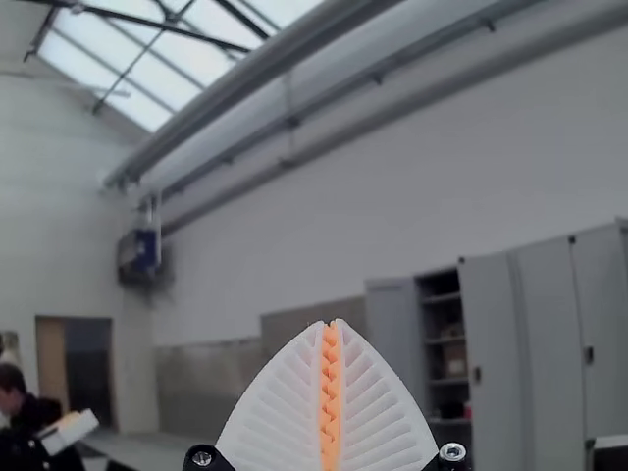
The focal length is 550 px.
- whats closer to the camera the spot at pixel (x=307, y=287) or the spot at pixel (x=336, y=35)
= spot at pixel (x=336, y=35)
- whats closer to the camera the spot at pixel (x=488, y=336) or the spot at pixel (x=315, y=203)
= spot at pixel (x=488, y=336)
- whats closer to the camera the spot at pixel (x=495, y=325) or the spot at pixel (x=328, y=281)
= spot at pixel (x=495, y=325)
